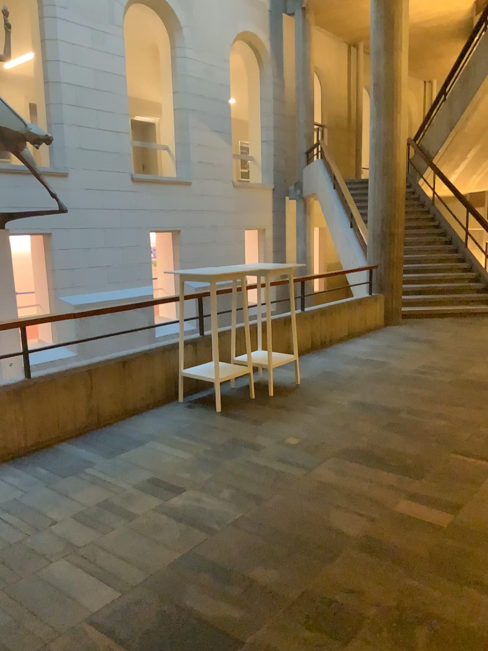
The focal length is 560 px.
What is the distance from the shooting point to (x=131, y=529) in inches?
113

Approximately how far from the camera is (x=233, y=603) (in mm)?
2299

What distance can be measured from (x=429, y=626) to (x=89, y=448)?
2.60m

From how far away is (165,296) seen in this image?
471 cm

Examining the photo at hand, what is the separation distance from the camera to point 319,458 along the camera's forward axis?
3711 millimetres

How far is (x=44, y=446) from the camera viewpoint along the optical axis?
4.08m

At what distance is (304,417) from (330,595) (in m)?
2.22

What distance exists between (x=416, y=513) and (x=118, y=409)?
2.58 meters

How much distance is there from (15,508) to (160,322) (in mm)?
2040

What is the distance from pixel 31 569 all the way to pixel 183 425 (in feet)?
6.50

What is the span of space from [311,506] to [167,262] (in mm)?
2459

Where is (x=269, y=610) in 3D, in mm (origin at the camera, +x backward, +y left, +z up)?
(-2247, -104, -1146)

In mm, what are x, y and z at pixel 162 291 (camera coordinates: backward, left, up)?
(-4716, 691, 291)

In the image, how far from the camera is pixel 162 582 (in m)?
2.45

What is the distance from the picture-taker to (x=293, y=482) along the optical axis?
338cm

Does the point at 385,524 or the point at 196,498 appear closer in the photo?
the point at 385,524

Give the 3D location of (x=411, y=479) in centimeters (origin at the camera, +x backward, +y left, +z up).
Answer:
(-336, -101, -93)

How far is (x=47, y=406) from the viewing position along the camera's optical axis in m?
4.09

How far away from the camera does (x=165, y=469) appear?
3.62 metres
